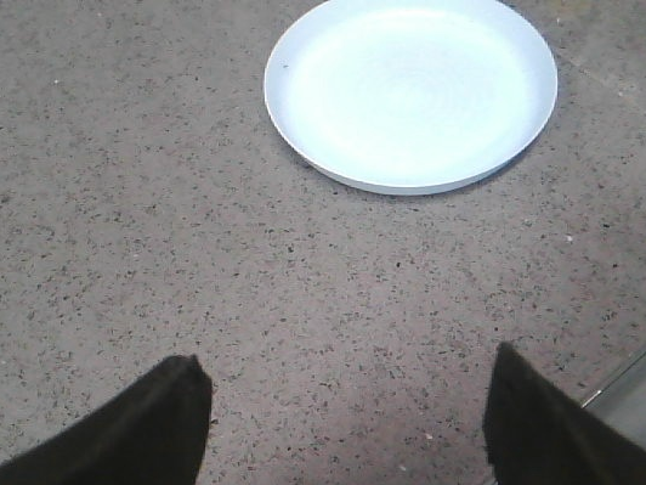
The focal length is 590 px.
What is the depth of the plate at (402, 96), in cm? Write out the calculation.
Physical size ≈ 17.9 cm
Edges: (265, 97), (555, 97)
Size in pixels = 555 − 265 = 290 px
Depth = focal length × physical size / size in pixels = 590 × 17.9 / 290 = 36.4 cm
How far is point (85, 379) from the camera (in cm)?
30.2
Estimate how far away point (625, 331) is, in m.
0.300
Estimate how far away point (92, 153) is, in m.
0.382
